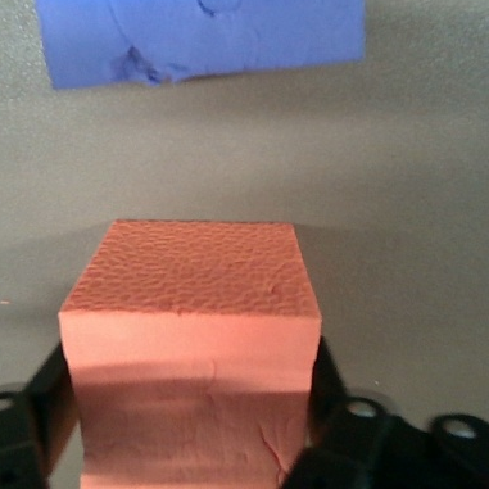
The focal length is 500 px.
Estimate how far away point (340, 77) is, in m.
0.15
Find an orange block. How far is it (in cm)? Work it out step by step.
Location: (191, 321)
Endpoints: (66, 354), (315, 354)
Apparent size = 315 - 66 = 249 px
Actual size ≈ 6.0 cm
Distance from the camera = focal length · actual size / apparent size = 500 · 6.0 / 249 = 12.0 cm
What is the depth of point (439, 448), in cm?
10.1
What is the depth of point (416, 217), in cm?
16.5
